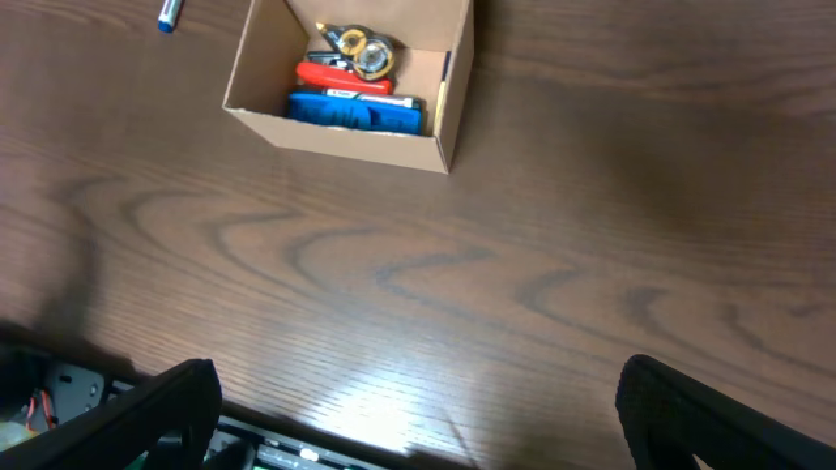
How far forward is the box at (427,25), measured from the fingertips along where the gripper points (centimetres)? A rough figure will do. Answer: 38 cm.
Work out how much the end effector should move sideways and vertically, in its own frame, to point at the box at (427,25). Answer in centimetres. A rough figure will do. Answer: Aligning the claw with the box at (427,25) in the gripper frame takes 1 cm to the right and 8 cm up.
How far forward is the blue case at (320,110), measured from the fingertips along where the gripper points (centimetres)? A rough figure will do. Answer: 37 cm.
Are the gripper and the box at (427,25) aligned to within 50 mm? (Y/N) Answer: N
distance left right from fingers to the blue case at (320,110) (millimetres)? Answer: 97 mm to the left to line up with the blue case at (320,110).
